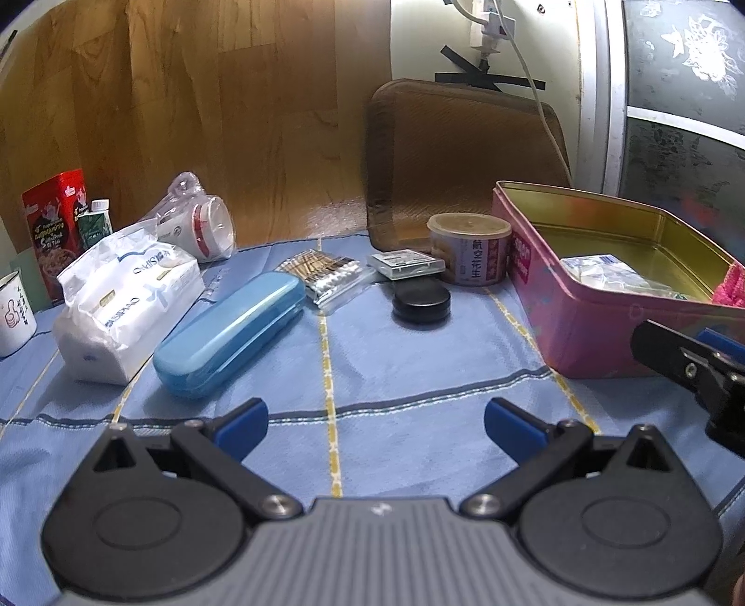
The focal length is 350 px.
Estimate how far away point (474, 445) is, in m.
0.176
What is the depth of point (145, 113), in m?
0.365
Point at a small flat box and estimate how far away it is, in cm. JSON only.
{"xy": [408, 264], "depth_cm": 31.9}
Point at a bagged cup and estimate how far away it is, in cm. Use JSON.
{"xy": [200, 224], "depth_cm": 39.2}
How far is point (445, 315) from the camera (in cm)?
27.7
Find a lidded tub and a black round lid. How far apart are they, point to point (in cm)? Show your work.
Lidded tub: pixel (468, 249), depth: about 30.9 cm
Black round lid: pixel (421, 303), depth: about 26.8 cm
Gap in the image plane: about 7.2 cm
Depth gap = 30.9 - 26.8 = 4.1 cm
Distance = sqrt(gap in the image plane^2 + depth gap^2) = sqrt(7.2^2 + 4.1^2) = 8.3 cm
